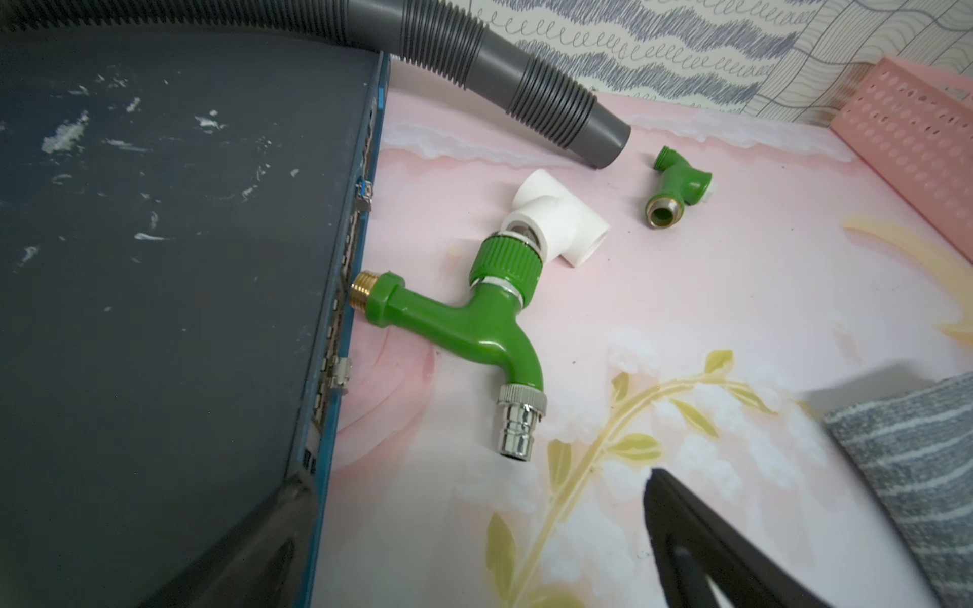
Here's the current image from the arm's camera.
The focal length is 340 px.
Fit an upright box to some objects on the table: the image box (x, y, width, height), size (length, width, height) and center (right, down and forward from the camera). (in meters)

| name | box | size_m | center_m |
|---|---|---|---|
| green faucet | [350, 232, 197, 229] | [0.112, 0.083, 0.037] | [-0.003, 0.005, 0.182] |

